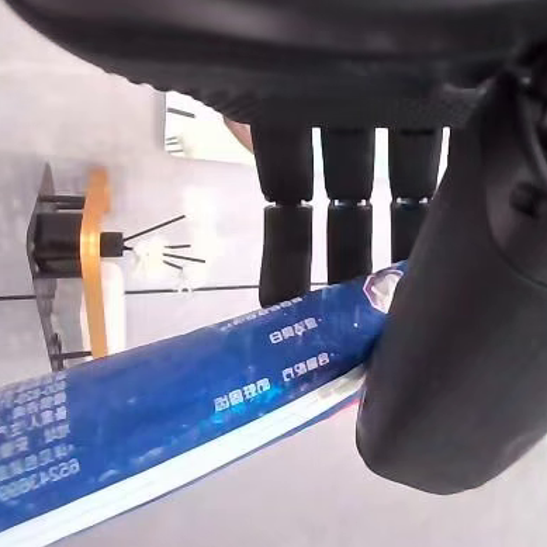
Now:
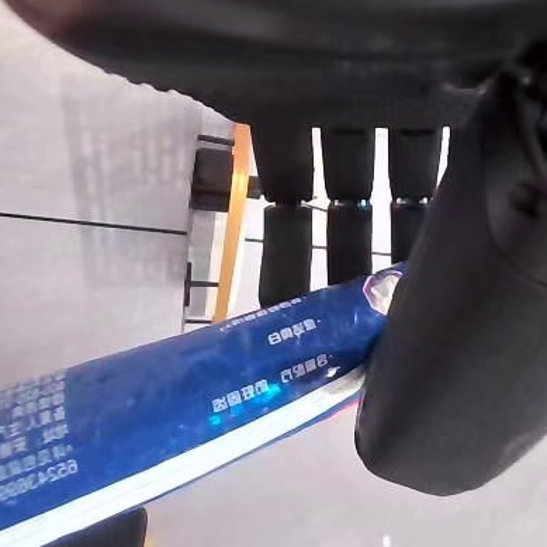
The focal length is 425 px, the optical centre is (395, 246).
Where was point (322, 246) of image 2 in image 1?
moved
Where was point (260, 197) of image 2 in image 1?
moved
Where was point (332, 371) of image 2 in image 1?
moved
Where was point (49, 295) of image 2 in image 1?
hidden
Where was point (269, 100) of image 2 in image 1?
on the gripper
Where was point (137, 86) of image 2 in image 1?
on the gripper
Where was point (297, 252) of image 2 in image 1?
on the gripper
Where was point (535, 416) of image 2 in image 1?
on the gripper
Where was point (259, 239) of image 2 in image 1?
moved
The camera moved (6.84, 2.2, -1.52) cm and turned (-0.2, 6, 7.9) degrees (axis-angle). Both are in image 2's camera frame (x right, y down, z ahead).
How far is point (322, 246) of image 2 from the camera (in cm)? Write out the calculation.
In image 1: it moved, so can't triangulate
Estimated depth ≈ 5.5 cm
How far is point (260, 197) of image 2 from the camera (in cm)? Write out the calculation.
In image 1: it moved, so can't triangulate
Estimated depth ≈ 4.8 cm
